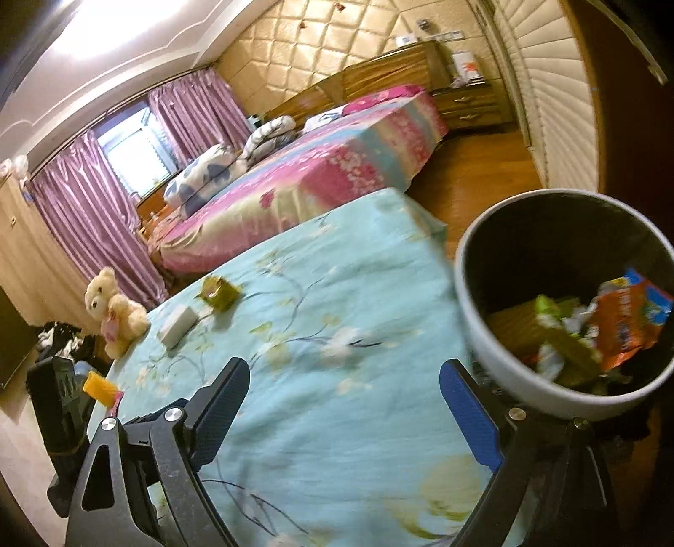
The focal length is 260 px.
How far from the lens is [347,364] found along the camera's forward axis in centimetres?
18.0

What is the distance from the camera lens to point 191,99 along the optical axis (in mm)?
1964

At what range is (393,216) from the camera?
0.29 m

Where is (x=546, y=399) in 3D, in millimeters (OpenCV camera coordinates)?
(92, 49, 82)

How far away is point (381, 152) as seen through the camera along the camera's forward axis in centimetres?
90.7

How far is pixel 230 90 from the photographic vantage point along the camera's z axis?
230.7cm

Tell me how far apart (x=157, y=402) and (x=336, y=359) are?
27.7 centimetres

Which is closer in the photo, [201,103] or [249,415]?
[249,415]

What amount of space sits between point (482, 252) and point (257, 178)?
1062 mm

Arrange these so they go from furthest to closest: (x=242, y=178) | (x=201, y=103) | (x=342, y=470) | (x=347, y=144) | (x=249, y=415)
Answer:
(x=201, y=103)
(x=242, y=178)
(x=347, y=144)
(x=249, y=415)
(x=342, y=470)

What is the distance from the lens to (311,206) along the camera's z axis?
667 millimetres

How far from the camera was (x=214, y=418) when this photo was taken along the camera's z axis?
0.07m

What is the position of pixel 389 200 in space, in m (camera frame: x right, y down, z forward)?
(0.062, -0.117, 0.325)

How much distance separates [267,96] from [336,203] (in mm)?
2678

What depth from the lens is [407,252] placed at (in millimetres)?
238

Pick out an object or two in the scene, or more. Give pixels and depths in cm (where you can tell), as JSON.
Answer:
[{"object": "dark wooden panel", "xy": [623, 92]}, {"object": "wrapper", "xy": [218, 291], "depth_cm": 31.3}, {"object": "teddy bear", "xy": [114, 312]}, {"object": "white-rimmed bin", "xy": [497, 332]}, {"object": "pack", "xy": [179, 325], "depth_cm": 32.9}]

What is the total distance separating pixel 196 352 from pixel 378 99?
1986 millimetres

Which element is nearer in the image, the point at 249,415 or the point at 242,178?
the point at 249,415
